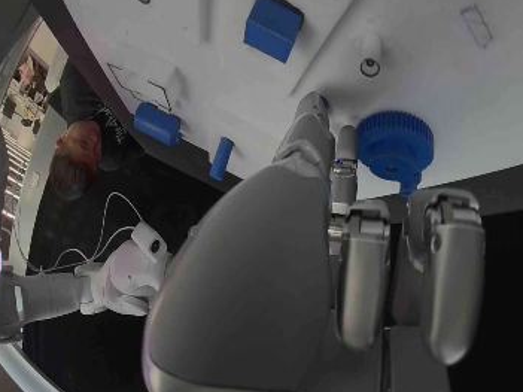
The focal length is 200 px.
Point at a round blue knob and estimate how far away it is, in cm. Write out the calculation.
Pixel: (395, 143)
Edge pixels: (374, 175), (415, 116)
Size in pixels = √((415 - 374)² + (175 - 116)²) = 72 px
Actual size ≈ 4.5 cm
Depth = focal length · actual size / size in pixels = 200 · 4.5 / 72 = 12.5 cm
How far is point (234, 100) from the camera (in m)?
0.164
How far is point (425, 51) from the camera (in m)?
0.072
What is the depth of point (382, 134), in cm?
11.8
